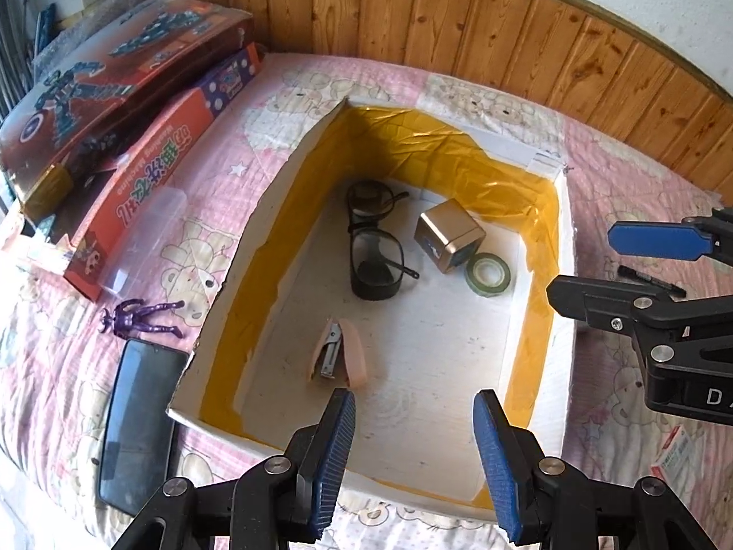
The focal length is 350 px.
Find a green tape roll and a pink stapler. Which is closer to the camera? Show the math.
Green tape roll: pixel (489, 275), depth ≈ 35.5 cm
Pink stapler: pixel (354, 357), depth ≈ 28.6 cm
Depths: 28.6 < 35.5
Closer: pink stapler
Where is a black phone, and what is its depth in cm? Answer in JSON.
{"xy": [139, 421], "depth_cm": 24.3}
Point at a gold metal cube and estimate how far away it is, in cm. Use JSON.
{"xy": [451, 235], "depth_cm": 32.1}
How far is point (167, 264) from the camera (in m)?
0.317
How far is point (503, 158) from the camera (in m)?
0.309
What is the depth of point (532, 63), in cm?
47.5
